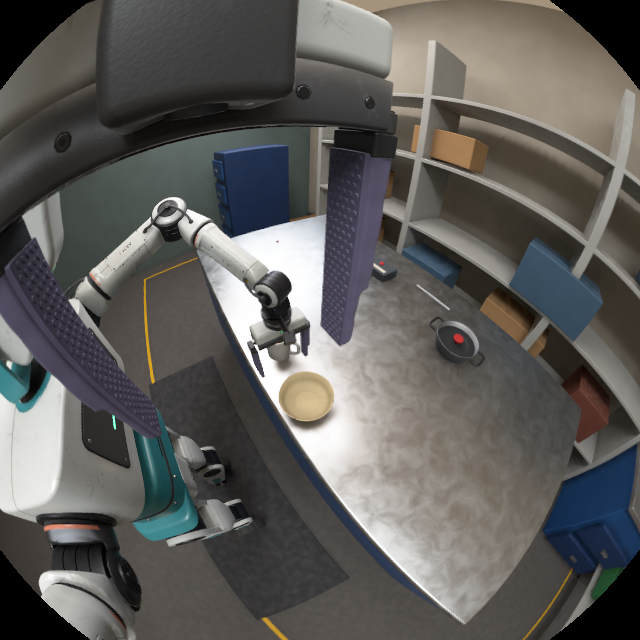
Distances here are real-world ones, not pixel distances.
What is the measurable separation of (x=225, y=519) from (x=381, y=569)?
3.253 feet

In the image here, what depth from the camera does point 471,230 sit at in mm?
1652

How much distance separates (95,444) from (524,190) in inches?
89.26

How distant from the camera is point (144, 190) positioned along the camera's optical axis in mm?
2005

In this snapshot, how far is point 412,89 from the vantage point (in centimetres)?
131.8

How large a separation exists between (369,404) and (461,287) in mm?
1884

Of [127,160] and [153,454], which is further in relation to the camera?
[127,160]

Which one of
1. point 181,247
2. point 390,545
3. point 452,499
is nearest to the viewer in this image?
point 390,545

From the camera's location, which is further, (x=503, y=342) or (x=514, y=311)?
(x=514, y=311)

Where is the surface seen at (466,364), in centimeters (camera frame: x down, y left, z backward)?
(16.2, -53.5, -74.2)

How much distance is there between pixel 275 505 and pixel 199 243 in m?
1.330

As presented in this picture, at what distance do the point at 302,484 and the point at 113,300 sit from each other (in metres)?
2.945

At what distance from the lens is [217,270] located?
42.90 inches

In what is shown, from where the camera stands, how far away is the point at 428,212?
1.636 metres

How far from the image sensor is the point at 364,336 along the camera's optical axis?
0.825 m

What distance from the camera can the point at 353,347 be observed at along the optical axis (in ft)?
2.589

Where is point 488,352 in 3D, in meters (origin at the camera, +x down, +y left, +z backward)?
(0.130, -0.677, -0.780)

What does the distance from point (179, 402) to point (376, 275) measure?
5.036ft

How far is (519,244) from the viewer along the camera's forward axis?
1.321 metres

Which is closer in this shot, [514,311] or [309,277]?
[309,277]

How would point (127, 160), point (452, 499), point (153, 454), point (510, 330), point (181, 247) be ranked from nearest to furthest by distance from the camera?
point (153, 454) → point (452, 499) → point (510, 330) → point (127, 160) → point (181, 247)

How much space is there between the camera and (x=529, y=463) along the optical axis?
452 mm

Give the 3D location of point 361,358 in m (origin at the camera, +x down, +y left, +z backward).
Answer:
(0.125, -0.135, -0.758)
